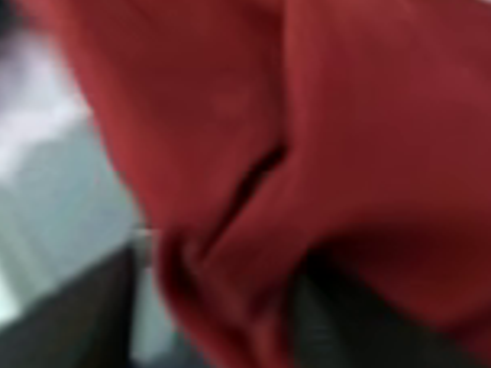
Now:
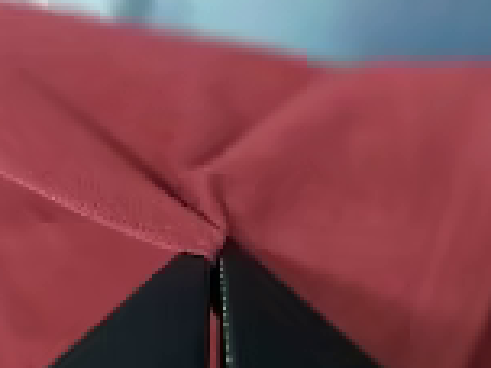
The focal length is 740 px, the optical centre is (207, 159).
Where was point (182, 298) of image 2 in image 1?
on the gripper
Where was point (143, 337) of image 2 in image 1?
on the gripper
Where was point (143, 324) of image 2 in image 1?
on the gripper
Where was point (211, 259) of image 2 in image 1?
on the gripper
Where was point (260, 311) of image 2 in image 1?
on the gripper
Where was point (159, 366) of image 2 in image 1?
on the gripper
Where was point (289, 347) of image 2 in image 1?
on the gripper
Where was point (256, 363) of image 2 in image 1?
on the gripper
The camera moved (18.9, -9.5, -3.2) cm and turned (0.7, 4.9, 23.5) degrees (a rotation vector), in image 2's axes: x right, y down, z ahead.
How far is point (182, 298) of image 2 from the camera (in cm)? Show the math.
In image 1: it moves with the camera, so can't triangulate
Estimated depth: about 13.3 cm
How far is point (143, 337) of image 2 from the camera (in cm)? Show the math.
In image 1: it moves with the camera, so can't triangulate
Estimated depth: about 11.7 cm
